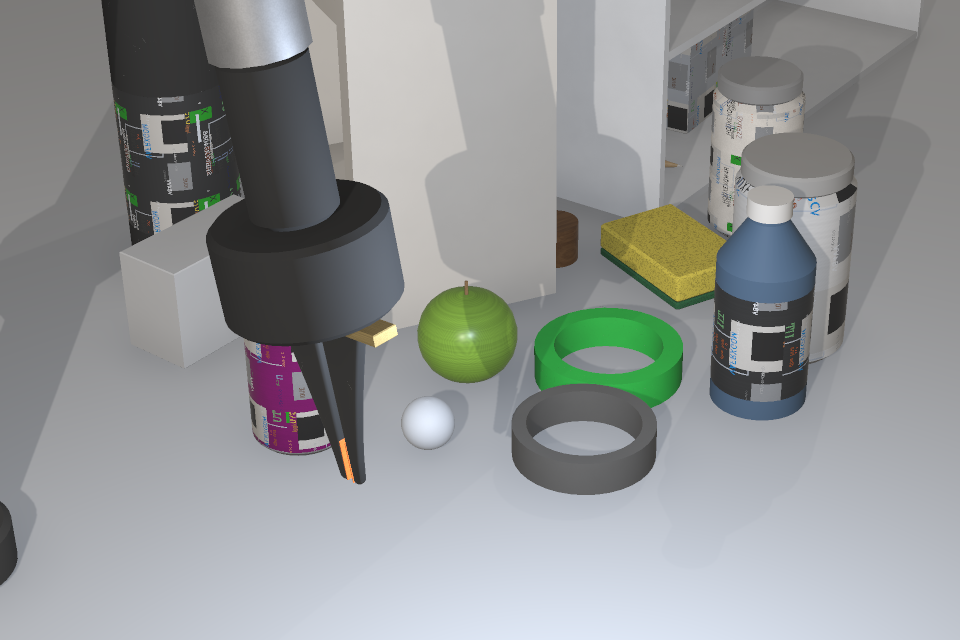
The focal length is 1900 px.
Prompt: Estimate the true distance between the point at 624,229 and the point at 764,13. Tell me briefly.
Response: Around 1.7 ft, point to point.

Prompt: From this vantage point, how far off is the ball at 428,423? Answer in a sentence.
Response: The depth is 4.1 ft.

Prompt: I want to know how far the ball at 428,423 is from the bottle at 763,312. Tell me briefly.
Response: 0.8 ft or so.

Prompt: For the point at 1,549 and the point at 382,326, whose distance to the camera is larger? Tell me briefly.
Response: Farther: the point at 1,549

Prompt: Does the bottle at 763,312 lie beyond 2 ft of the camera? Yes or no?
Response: yes

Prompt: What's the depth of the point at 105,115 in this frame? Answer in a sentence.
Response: I'd say 5.7 ft.

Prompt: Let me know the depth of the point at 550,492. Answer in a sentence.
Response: Its depth is about 4.0 ft.

